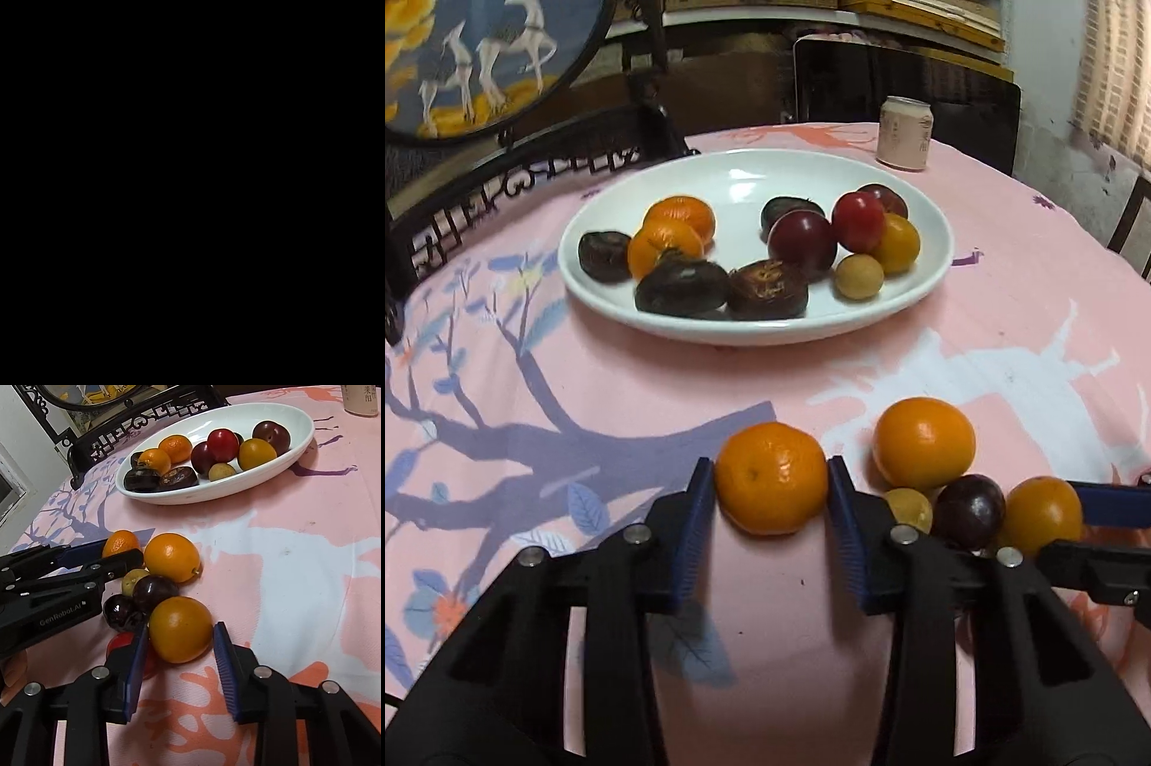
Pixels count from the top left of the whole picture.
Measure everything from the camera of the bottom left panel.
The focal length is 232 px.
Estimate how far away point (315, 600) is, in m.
0.117
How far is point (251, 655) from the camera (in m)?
0.090
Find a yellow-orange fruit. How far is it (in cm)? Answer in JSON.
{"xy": [181, 626], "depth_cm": 11.3}
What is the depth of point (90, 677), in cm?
7.3
